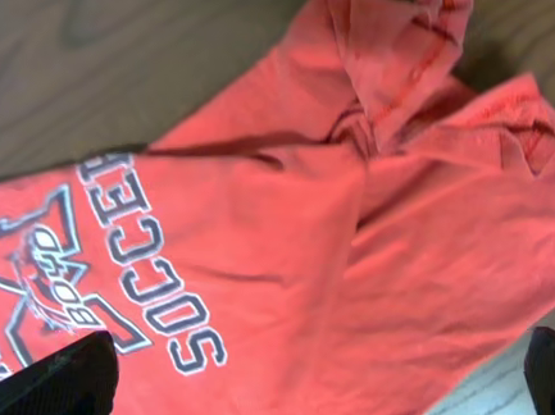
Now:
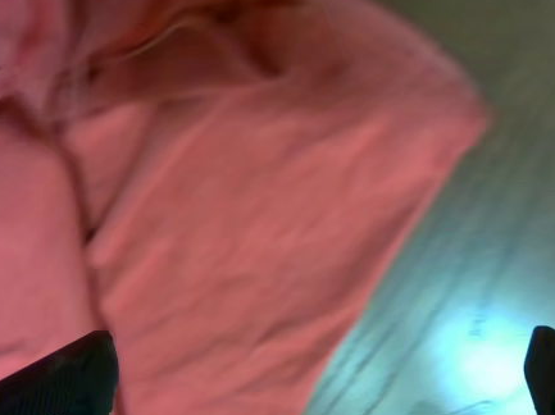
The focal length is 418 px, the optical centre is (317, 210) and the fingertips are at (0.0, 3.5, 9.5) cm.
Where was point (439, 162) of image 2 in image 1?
out of view
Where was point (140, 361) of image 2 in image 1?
[348, 318]
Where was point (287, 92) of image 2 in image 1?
[521, 181]
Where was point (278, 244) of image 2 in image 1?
[476, 272]
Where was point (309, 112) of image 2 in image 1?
[532, 197]
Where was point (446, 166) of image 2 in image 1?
out of view
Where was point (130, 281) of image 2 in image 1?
[367, 262]
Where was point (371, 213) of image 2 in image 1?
[547, 273]
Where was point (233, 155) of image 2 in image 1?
[472, 207]
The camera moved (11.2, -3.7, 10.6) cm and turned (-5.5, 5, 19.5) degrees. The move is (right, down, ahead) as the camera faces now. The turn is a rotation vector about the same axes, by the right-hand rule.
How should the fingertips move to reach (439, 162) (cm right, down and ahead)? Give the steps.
Match in image 1: out of view, so can't triangulate
Depth by eye ~ 19.1 cm
Right of the camera = (x - centre x) * depth / focal length = (439 - 317) * 19.1 / 418 = 5.6 cm
Down from the camera = (y - centre y) * depth / focal length = (162 - 210) * 19.1 / 418 = -2.2 cm
From the fingertips = (right, down, depth) - fingertips = (5.6, -2.2, 19.1) - (0.0, 3.5, 9.5) = (5.6, -5.7, 9.6) cm
Between the fingers? no
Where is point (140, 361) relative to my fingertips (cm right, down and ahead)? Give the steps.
Match in image 1: (348, 318)
Lens distortion: small
Without the rotation = (348, 318) rotated by (5.5, -5, -19.5) degrees = (339, 266)
Disparity in x = 339 - 140 = 199 px
Pixels from centre = 339 - 317 = 22 px
Depth = (focal length * move right - pixels from centre * move ahead) / disparity = (418 * 11.2 - 22 * 10.6) / 199 = (4681.6 - 233.2) / 199 = 4448.4 / 199 = 22.4 cm
Right of the camera ~ -9.6 cm
Down from the camera ~ 8.2 cm
From the fingertips = (right, down, depth) - fingertips = (-9.6, 8.2, 22.4) - (0.0, 3.5, 9.5) = (-9.6, 4.7, 12.9) cm
Between the fingers? no
